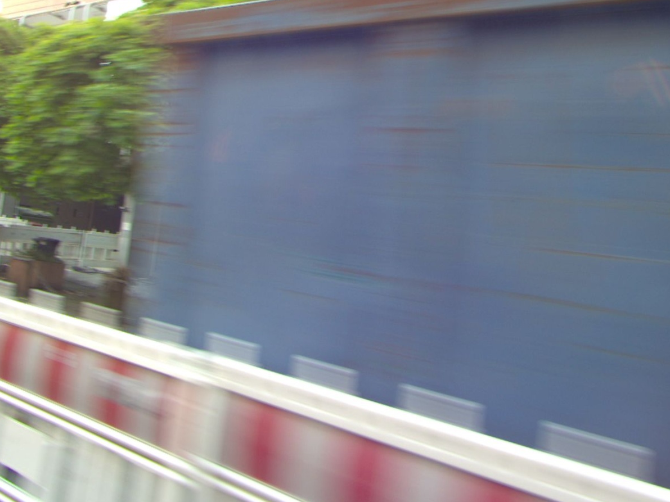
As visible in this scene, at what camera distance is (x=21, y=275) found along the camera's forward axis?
9.49m

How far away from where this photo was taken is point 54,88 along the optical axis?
603 cm

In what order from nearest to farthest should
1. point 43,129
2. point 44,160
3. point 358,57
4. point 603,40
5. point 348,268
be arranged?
point 603,40 < point 358,57 < point 348,268 < point 43,129 < point 44,160

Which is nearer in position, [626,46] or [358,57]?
[626,46]

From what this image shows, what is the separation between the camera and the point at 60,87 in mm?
6010

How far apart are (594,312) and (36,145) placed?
685 cm

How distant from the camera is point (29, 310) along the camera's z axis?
8544mm

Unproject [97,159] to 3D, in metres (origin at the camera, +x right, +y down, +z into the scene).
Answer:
(-2.45, -0.90, 5.77)

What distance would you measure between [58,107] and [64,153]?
0.85m

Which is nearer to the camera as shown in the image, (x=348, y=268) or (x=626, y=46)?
(x=626, y=46)

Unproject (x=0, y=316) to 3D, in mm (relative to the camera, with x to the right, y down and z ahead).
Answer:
(-4632, 868, 7794)

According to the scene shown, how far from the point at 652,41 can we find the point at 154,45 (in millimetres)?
1692

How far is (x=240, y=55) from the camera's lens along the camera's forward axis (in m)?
2.02

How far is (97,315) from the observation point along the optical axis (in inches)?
350

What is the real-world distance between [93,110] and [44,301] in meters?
5.32

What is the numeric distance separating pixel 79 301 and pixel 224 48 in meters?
9.10

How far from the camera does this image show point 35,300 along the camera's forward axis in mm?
9437

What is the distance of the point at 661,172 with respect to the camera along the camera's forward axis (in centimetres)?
137

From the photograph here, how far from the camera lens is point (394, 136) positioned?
173 centimetres

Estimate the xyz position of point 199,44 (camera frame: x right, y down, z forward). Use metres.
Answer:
(-0.50, -0.74, 2.07)

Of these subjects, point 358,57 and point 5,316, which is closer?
point 358,57

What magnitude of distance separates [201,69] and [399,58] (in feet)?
3.12

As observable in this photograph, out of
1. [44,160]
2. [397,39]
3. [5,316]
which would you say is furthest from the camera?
[5,316]
